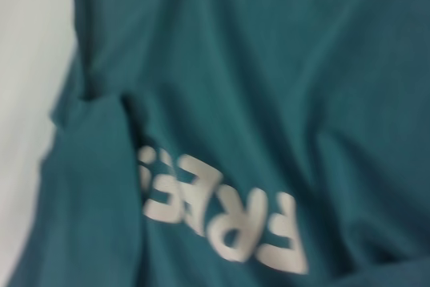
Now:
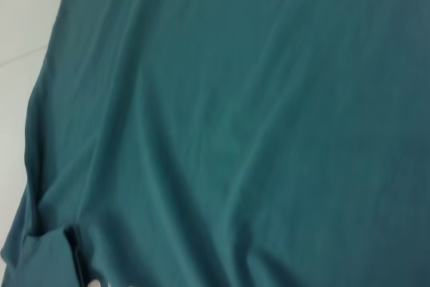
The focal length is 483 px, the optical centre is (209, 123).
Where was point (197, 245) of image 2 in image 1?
[261, 120]
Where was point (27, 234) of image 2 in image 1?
[77, 97]
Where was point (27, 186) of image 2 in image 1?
[76, 51]
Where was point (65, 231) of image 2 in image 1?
[117, 96]
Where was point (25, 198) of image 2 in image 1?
[73, 63]
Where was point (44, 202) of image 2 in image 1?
[94, 68]
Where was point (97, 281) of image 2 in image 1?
[150, 147]
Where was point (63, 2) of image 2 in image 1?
out of view
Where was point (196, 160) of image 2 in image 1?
[265, 34]
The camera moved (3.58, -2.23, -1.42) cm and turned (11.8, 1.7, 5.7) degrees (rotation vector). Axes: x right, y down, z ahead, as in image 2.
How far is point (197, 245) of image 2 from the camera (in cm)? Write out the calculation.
Same point in image 1: (261, 120)
Lens distortion: small
With the camera's turn undone = (261, 120) rotated by (-11.8, -1.7, -5.7) degrees = (252, 216)
Shift in x = 252 - 197 = 55 px
Pixels from centre = 252 - 209 = 43 px
Depth = (focal length × move right - pixels from centre × move ahead) / shift = (483 × 3.58 - 43 × (-1.42)) / 55 = (1729.14 - (-61.06)) / 55 = 1790.2 / 55 = 32.5 cm
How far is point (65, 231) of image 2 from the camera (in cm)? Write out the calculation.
Same point in image 1: (117, 96)
Lens distortion: small
With the camera's turn undone = (117, 96) rotated by (-11.8, -1.7, -5.7) degrees = (104, 206)
Shift in x = 104 - 65 = 39 px
Pixels from centre = 104 - 209 = -105 px
Depth = (focal length × move right - pixels from centre × move ahead) / shift = (483 × 3.58 - (-105) × (-1.42)) / 39 = (1729.14 - 149.1) / 39 = 1580.04 / 39 = 40.5 cm
